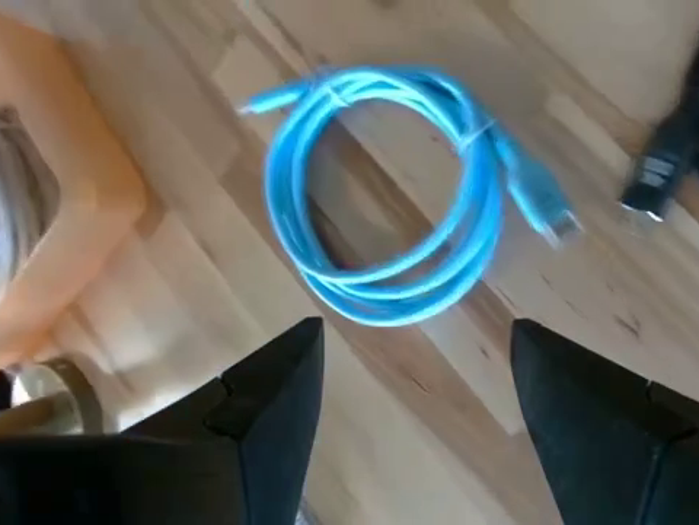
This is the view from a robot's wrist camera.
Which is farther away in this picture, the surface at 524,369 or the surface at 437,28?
surface at 437,28
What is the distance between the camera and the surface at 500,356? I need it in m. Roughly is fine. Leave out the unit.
0.24
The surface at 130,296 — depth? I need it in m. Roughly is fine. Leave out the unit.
0.37
